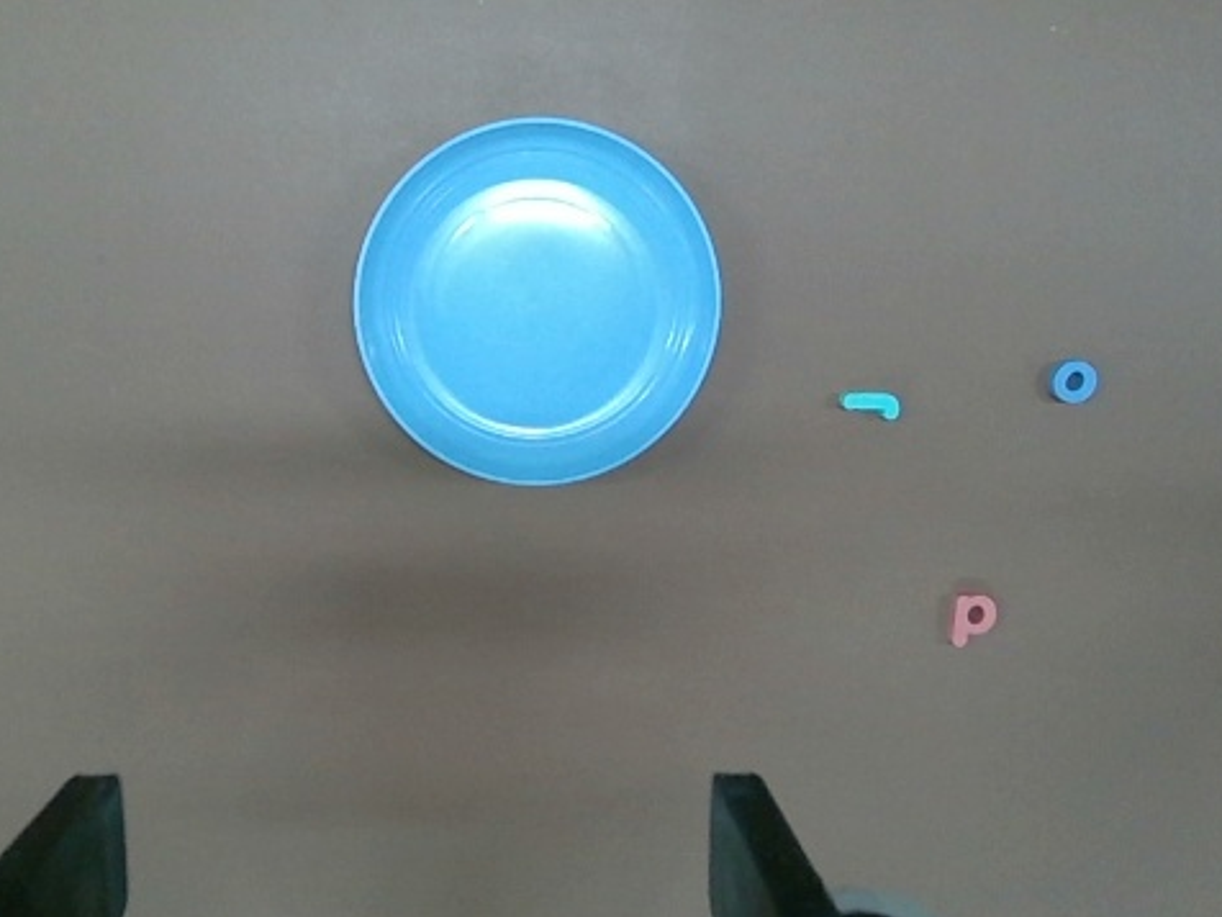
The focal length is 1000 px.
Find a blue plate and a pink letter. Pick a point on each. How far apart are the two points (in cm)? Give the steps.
Blue plate: pixel (535, 278), depth ~ 54.7 cm
Pink letter: pixel (974, 612), depth ~ 59.3 cm
Difference across the image ~ 32.9 cm
Depth difference = 59.3 - 54.7 = 4.6 cm
Total distance = sqrt(difference across the image**2 + depth difference**2) = sqrt(32.9**2 + 4.6**2) = 33.2 cm
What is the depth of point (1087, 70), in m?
0.540
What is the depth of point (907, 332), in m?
0.564
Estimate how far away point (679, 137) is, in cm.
54.5
